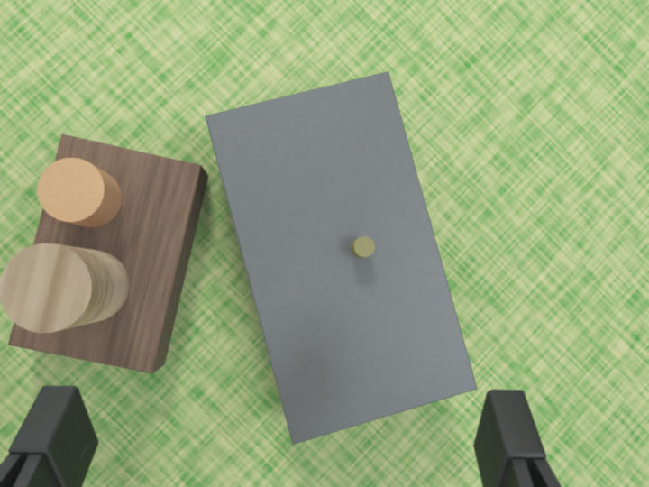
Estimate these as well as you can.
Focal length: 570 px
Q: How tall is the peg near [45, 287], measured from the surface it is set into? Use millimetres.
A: 43 millimetres
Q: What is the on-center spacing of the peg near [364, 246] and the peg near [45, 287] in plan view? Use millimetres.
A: 100 millimetres
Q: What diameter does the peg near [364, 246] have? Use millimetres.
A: 7 millimetres
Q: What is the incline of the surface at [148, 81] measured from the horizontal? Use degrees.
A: 0°
